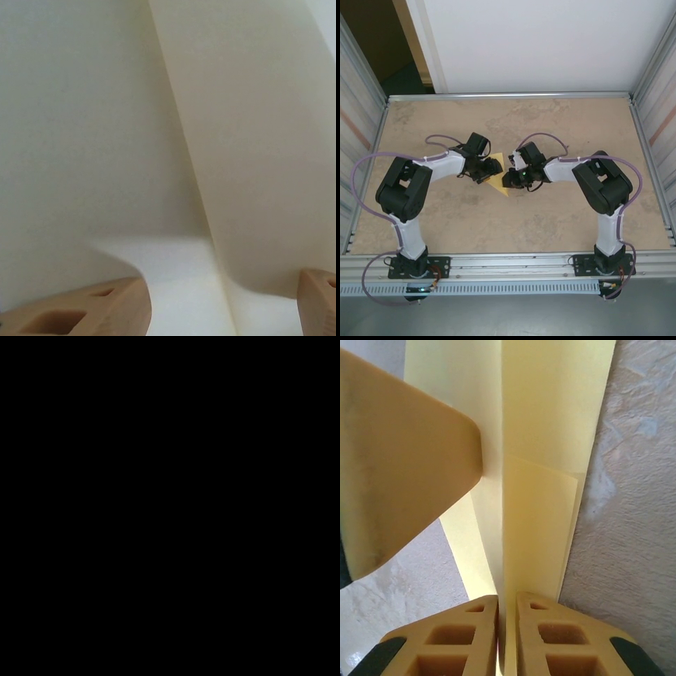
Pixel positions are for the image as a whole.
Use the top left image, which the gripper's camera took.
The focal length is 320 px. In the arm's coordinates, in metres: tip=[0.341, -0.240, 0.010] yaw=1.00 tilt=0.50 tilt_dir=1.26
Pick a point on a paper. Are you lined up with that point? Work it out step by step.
Paper: pixel (201, 138)
Where the gripper would land: (216, 284)
Offset right in the image ≈ -0.005 m
Offset up in the image ≈ 0.045 m
Image right, in the arm's axes = (cos(yaw), sin(yaw)) = (cos(1.00), sin(1.00)) = (0.540, 0.841)
Image up, in the arm's axes = (-sin(yaw), cos(yaw)) = (-0.841, 0.540)
Move = offset right × image right + offset up × image up = -0.005 × (0.540, 0.841) + 0.045 × (-0.841, 0.540) = (-0.041, 0.020) m
Goal = tip + move = (0.341, -0.240) + (-0.041, 0.020) = (0.300, -0.220) m
Distance to move = √((-0.041)² + 0.020²) = 0.046 m
Lined up (within 0.02 m)? 0.046 ≥ 0.02, so no
